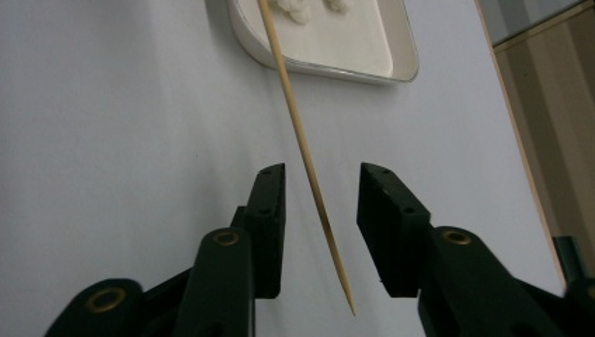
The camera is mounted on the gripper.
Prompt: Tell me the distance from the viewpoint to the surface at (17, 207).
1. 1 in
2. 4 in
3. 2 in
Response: 2. 4 in

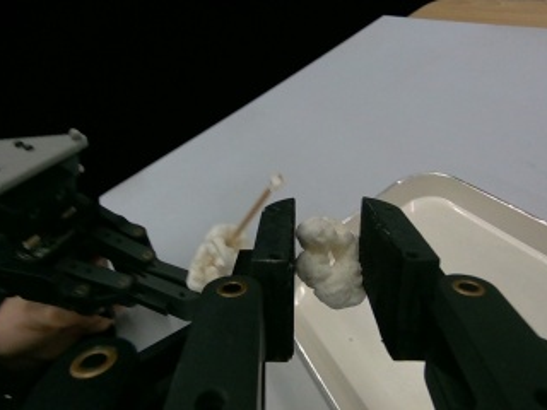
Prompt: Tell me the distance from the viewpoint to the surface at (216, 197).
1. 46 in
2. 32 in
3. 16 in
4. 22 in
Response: 3. 16 in

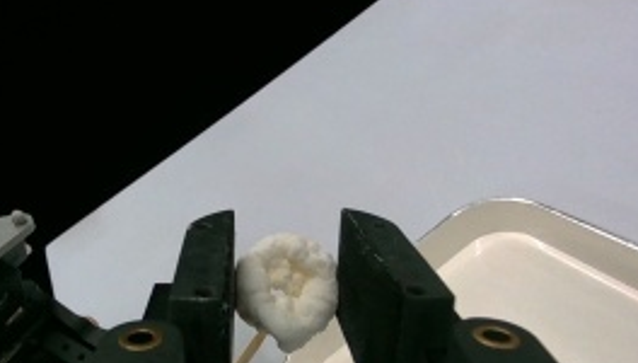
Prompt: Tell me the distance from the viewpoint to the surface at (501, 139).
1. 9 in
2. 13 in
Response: 2. 13 in

